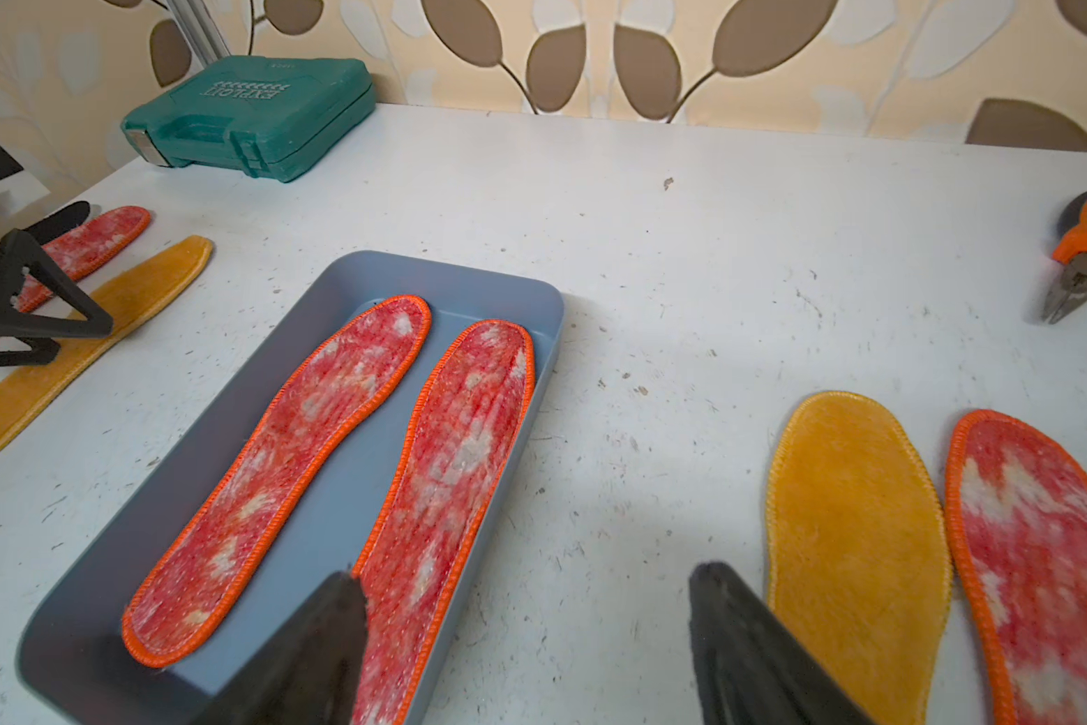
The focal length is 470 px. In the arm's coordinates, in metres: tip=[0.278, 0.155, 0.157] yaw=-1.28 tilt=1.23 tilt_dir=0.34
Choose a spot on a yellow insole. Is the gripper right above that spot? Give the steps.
Yellow insole: at (859, 559)
Where the gripper would land: (565, 714)
Offset right in the image ≈ 0.142 m
Offset up in the image ≈ 0.053 m
Image right, in the arm's axes = (cos(yaw), sin(yaw)) = (cos(-1.28), sin(-1.28)) = (0.287, -0.958)
Image up, in the arm's axes = (-sin(yaw), cos(yaw)) = (0.958, 0.287)
Move = offset right × image right + offset up × image up = 0.142 × (0.287, -0.958) + 0.053 × (0.958, 0.287) = (0.092, -0.121) m
Target = tip + move = (0.278, 0.155) + (0.092, -0.121) = (0.370, 0.034) m
Length of the move = √(0.092² + (-0.121)²) = 0.152 m
Lined up (within 0.02 m)? 0.152 ≥ 0.02, so no
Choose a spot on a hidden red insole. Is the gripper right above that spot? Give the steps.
Hidden red insole: at (352, 370)
Where the gripper would land: (565, 714)
Offset right in the image ≈ -0.136 m
Offset up in the image ≈ 0.176 m
Image right, in the arm's axes = (cos(yaw), sin(yaw)) = (cos(-1.28), sin(-1.28)) = (0.287, -0.958)
Image up, in the arm's axes = (-sin(yaw), cos(yaw)) = (0.958, 0.287)
Move = offset right × image right + offset up × image up = -0.136 × (0.287, -0.958) + 0.176 × (0.958, 0.287) = (0.130, 0.181) m
Target = tip + move = (0.278, 0.155) + (0.130, 0.181) = (0.408, 0.336) m
Length of the move = √(0.130² + 0.181²) = 0.223 m
Lined up (within 0.02 m)? 0.223 ≥ 0.02, so no
